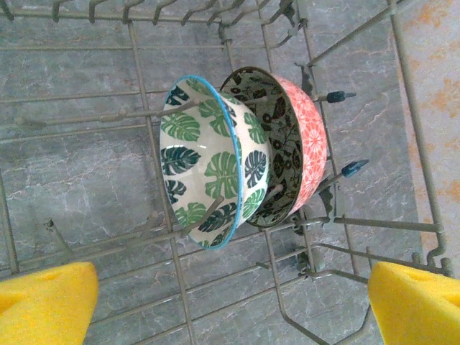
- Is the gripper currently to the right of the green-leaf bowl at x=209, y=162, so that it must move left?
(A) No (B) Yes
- (B) Yes
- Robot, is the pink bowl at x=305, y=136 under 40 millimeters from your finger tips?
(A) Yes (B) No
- (B) No
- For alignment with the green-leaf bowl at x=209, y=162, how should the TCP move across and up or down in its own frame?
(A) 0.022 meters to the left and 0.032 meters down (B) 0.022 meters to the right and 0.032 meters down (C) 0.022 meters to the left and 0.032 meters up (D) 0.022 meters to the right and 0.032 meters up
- (A) 0.022 meters to the left and 0.032 meters down
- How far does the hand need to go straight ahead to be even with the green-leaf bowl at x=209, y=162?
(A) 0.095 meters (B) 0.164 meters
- (B) 0.164 meters
